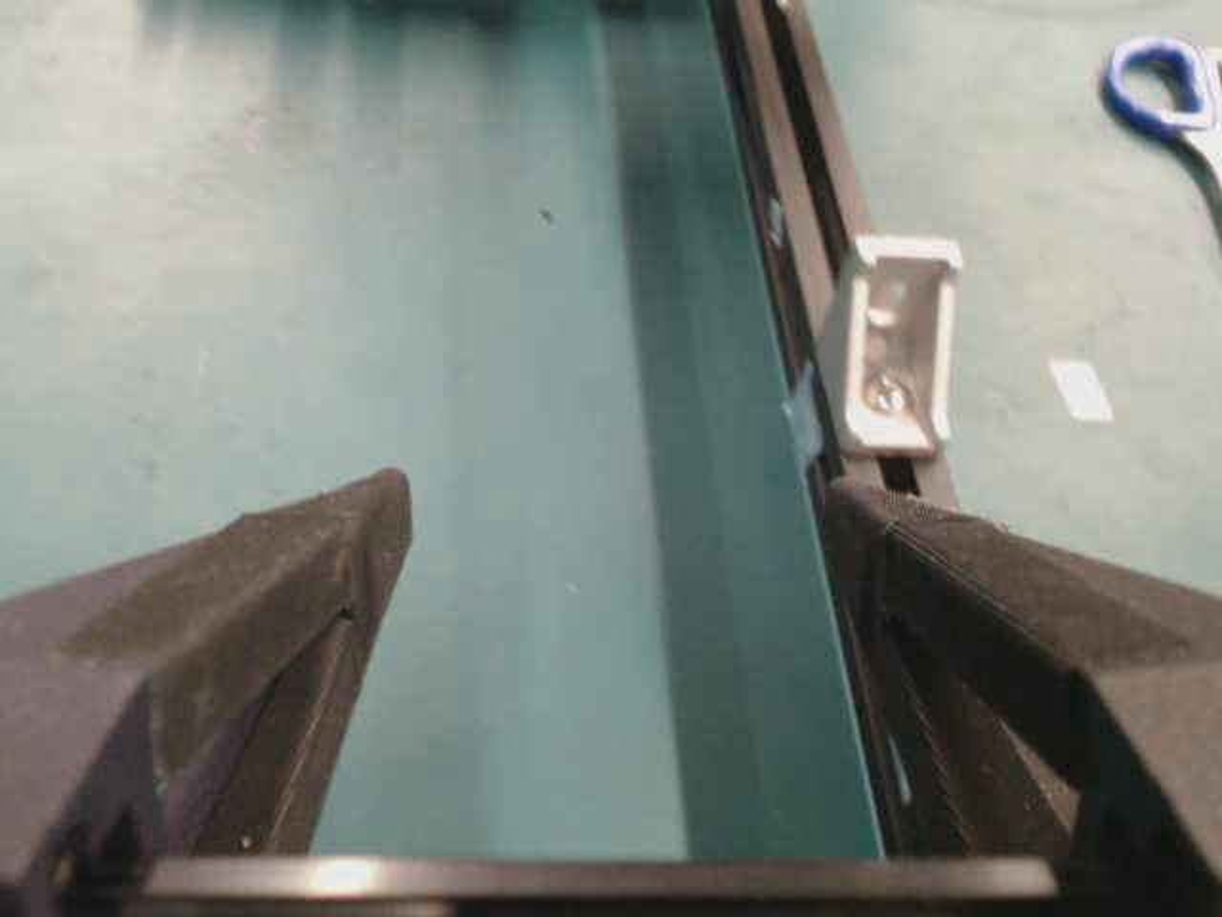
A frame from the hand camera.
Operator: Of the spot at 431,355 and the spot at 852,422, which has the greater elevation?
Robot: spot at 852,422
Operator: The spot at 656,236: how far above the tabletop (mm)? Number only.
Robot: 0
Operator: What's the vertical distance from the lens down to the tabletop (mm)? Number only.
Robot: 194
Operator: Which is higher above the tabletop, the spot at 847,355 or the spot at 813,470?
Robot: spot at 847,355
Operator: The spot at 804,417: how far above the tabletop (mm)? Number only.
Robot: 24
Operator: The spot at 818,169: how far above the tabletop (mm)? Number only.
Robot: 32
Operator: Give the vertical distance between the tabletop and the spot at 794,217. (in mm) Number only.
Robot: 36
